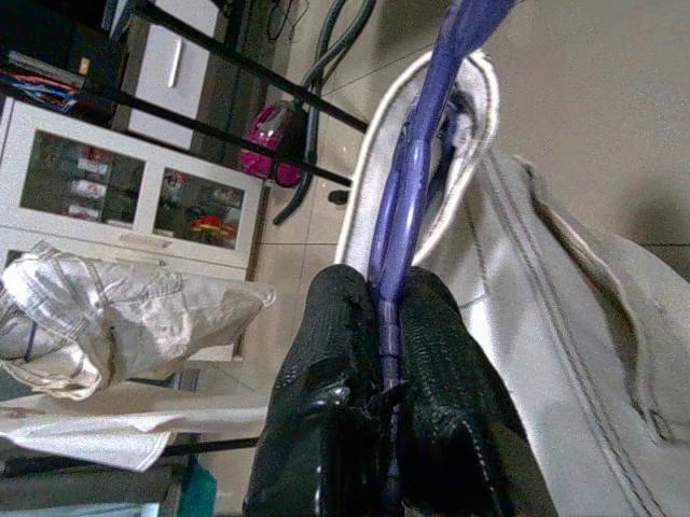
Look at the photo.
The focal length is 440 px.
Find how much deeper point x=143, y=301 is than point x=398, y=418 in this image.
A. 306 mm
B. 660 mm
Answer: B
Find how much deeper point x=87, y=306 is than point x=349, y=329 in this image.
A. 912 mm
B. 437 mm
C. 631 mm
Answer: C
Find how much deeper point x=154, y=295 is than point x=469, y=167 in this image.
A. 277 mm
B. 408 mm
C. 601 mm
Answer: C
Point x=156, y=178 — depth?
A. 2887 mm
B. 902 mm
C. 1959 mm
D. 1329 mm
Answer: D
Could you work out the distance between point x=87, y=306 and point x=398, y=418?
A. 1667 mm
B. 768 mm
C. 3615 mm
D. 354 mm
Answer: B
